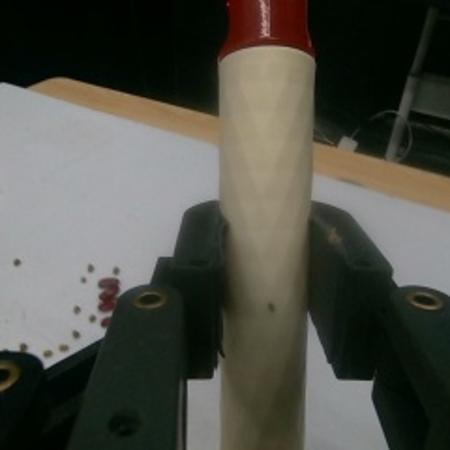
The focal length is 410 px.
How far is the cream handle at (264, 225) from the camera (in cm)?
9.6
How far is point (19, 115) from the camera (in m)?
0.540
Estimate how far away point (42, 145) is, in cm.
47.7
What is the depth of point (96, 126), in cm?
51.3
